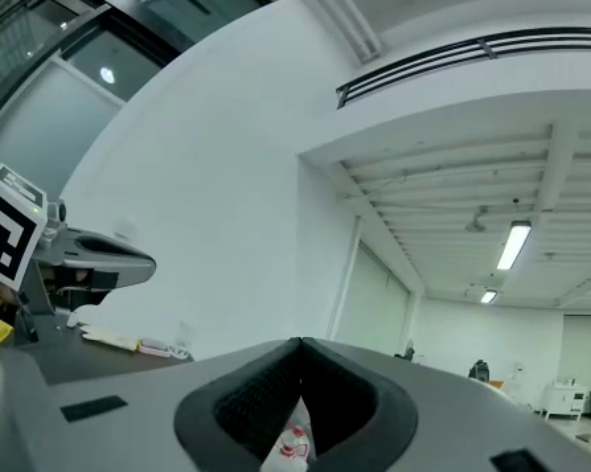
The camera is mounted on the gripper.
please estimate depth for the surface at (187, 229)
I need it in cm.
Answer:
The depth is 107.0 cm.
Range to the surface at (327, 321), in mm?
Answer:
The camera is 1952 mm from the surface at (327, 321).
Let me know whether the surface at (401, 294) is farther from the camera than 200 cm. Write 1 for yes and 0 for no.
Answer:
1
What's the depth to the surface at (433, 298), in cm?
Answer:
Looks like 464.1 cm.
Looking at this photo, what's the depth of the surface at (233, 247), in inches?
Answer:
49.9 in from the camera.
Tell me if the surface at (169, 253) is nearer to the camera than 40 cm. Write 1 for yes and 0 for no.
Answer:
0
